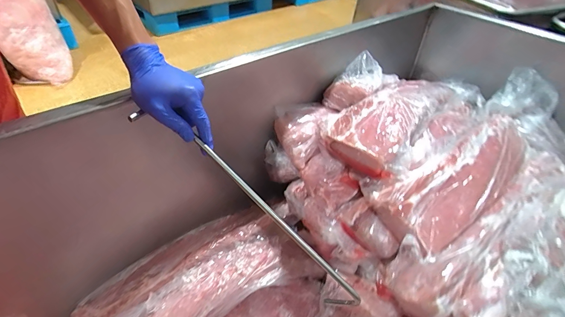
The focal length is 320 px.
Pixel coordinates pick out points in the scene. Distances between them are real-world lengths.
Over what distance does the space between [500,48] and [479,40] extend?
5.4 cm

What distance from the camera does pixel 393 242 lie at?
1.791 ft

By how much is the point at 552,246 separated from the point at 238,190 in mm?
637

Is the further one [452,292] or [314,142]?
[314,142]

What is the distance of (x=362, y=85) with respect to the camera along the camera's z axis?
689mm

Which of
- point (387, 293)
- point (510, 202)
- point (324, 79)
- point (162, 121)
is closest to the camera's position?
point (162, 121)

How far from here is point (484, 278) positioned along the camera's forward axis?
1.592 ft

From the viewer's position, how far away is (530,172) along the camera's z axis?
0.644 meters

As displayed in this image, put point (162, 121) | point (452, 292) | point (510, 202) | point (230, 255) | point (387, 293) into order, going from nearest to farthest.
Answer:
1. point (162, 121)
2. point (452, 292)
3. point (510, 202)
4. point (387, 293)
5. point (230, 255)

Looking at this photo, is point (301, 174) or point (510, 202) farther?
point (301, 174)

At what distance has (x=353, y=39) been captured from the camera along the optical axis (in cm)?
83.6

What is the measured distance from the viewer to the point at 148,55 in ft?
1.369

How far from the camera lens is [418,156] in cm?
59.1

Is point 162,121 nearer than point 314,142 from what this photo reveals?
Yes

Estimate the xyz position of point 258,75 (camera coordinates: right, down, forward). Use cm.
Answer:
(-5.6, -19.4, 74.0)

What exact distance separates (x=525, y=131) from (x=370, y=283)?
501mm

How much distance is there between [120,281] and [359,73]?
0.674 metres

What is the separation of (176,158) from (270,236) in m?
0.325

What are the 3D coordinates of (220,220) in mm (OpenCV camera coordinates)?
(-151, 152, 780)

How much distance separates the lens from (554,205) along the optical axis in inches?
21.79

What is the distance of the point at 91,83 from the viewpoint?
5.817ft

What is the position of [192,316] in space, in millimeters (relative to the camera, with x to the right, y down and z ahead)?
(-171, 301, 606)

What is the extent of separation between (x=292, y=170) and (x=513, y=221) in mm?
412
